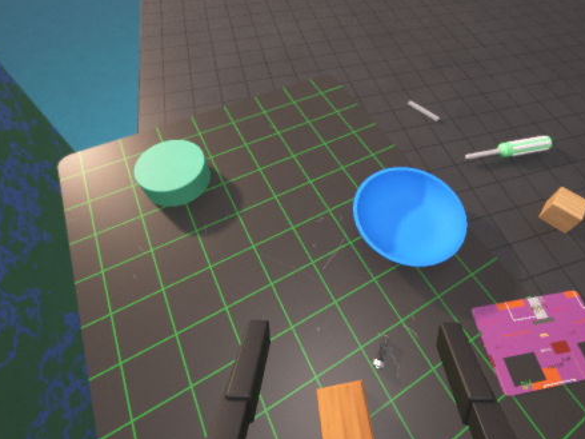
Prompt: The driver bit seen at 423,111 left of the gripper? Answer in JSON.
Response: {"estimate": false}

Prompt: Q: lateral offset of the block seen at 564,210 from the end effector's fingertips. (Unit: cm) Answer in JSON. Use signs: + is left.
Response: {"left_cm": -17.8}

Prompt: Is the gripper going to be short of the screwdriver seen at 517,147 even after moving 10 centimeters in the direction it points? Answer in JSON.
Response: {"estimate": true}

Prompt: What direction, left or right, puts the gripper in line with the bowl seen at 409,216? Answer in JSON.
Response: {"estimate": "right"}

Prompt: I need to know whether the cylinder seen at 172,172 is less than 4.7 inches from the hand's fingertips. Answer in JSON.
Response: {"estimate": false}

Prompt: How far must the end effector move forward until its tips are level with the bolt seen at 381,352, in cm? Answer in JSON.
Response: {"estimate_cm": 6.5}

